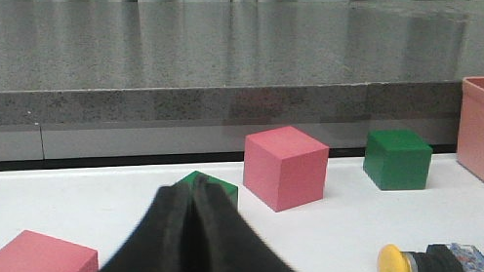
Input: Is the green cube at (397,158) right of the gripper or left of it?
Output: My answer: right.
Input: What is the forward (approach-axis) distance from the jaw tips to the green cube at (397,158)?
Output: About 13.5 in, forward only.
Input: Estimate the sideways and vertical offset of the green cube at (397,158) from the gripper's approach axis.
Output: Move the gripper 8.6 in right and 5.9 in down.
